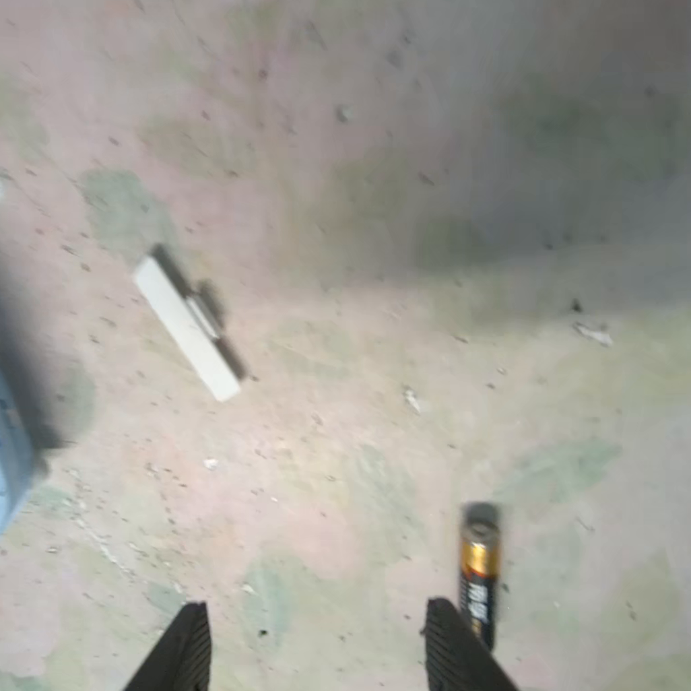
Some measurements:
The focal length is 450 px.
Query: Is my end effector aligned on the white battery cover @ column 188, row 328 inside 0.9 inches?
Result: No
Query: Along the gripper's pointing direction, how far is the fingertip plane from the white battery cover @ column 188, row 328, in inches? Use a full sentence.
Result: Along the tool axis, the white battery cover @ column 188, row 328 sits beyond the tool tip by 4.1 inches.
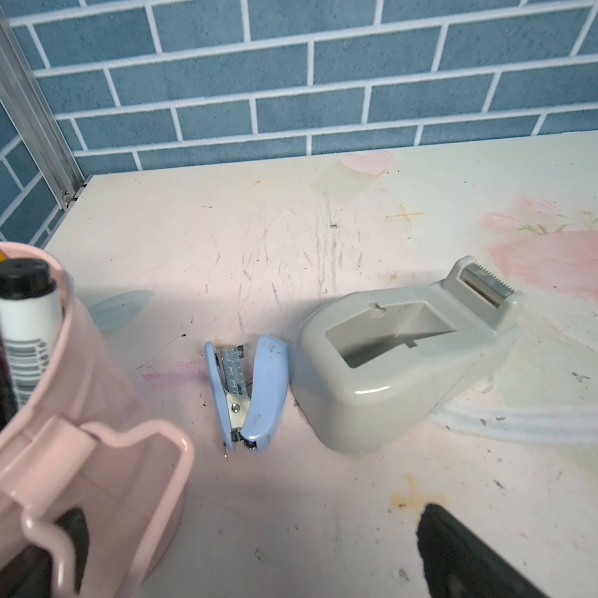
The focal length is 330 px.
Query: Is my end effector aligned on the blue stapler @ column 245, row 392 inside 2 inches?
Result: Yes
Query: Along the gripper's pointing direction, how far is the fingertip plane from the grey tape dispenser @ column 396, row 362, in inches? Use a full sentence.
Result: Along the tool axis, the grey tape dispenser @ column 396, row 362 sits beyond the tool tip by 2.4 inches.
